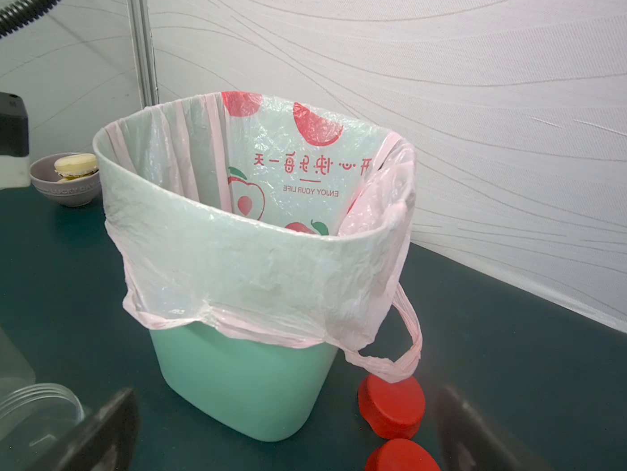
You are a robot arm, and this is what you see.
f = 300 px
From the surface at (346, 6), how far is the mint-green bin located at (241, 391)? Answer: approx. 57.4 cm
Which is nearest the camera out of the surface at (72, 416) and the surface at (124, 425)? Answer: the surface at (124, 425)
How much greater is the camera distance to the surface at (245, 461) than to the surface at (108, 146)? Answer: approx. 10.1 cm
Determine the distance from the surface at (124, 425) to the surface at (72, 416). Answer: approx. 19.9 cm
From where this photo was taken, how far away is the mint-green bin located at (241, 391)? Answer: approx. 26.1 cm
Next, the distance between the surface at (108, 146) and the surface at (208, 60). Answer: approx. 59.7 cm
